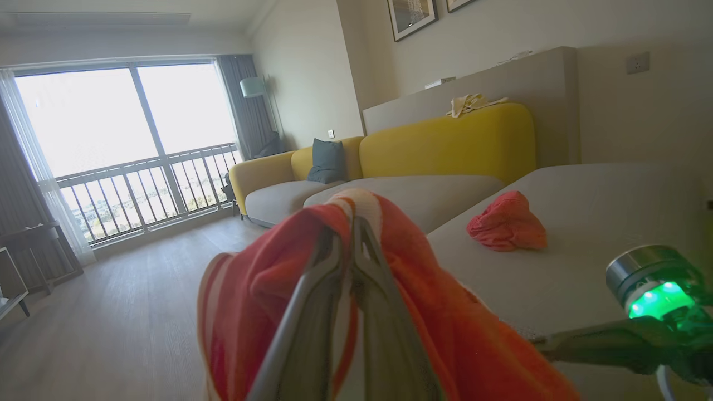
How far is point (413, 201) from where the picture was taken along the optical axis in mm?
1119

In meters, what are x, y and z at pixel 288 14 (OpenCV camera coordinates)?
(-0.661, -1.774, 2.702)

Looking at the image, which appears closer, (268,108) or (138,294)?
(138,294)

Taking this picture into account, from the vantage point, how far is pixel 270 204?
2161 millimetres

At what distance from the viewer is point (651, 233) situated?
20.23 inches

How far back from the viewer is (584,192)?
30.74 inches

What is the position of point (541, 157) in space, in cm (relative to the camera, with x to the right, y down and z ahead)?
(92.4, -17.1, 133.9)

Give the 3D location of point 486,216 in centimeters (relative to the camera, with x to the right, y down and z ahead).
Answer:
(27.9, 5.2, 57.8)

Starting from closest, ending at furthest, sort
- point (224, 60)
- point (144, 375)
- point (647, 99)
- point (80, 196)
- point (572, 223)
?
point (572, 223) < point (144, 375) < point (647, 99) < point (80, 196) < point (224, 60)

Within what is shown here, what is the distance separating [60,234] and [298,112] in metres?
2.41

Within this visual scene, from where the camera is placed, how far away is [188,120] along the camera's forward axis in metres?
3.15

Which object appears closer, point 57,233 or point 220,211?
point 57,233

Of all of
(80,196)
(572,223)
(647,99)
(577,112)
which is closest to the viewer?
(572,223)

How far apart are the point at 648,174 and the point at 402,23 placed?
183.5 cm

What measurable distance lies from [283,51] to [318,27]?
68.6 centimetres

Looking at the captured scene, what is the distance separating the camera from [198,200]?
3.27m

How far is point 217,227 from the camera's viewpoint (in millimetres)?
2928

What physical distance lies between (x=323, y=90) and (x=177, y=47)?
5.712 feet

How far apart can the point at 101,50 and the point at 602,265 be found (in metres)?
3.80

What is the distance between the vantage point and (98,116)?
8.652 ft

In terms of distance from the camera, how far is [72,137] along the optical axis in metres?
2.52

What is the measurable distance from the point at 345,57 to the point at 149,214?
2.66m
